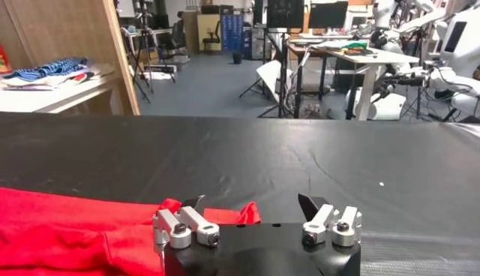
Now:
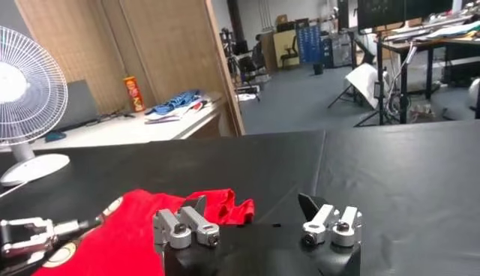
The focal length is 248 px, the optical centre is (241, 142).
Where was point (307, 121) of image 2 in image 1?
[218, 108]
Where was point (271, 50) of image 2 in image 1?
[193, 31]
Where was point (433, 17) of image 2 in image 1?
[329, 30]
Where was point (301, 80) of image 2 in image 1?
[220, 67]
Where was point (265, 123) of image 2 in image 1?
[176, 105]
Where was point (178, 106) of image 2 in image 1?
[51, 74]
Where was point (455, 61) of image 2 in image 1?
[341, 71]
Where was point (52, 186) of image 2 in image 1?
out of view
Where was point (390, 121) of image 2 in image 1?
[286, 115]
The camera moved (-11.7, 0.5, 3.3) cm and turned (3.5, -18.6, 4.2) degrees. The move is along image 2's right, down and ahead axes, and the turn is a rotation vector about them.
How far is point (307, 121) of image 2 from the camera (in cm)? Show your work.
In image 1: (218, 108)
Lens distortion: small
Corrected for the turn = (218, 108) rotated by (-3.5, 18.6, -4.2) degrees = (298, 122)
Parallax in x = 298 - 307 = -9 px, too small to triangulate
Estimated depth ≈ 293.7 cm
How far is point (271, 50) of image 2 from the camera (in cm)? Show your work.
In image 1: (193, 31)
Lens distortion: small
Corrected for the turn = (193, 31) rotated by (-3.5, 18.6, -4.2) degrees = (267, 51)
Parallax in x = 267 - 271 = -4 px, too small to triangulate
Estimated depth ≈ 669.0 cm
